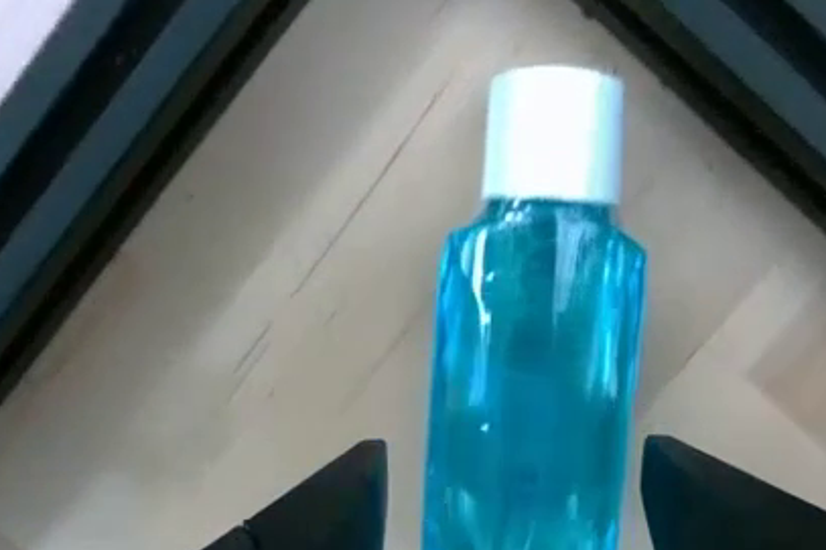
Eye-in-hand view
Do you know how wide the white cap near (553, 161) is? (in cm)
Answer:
2.2 centimetres
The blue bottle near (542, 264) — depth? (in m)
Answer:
0.106 metres
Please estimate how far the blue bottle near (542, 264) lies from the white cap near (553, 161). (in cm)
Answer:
1.7 centimetres
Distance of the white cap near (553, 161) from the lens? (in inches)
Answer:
4.2 inches
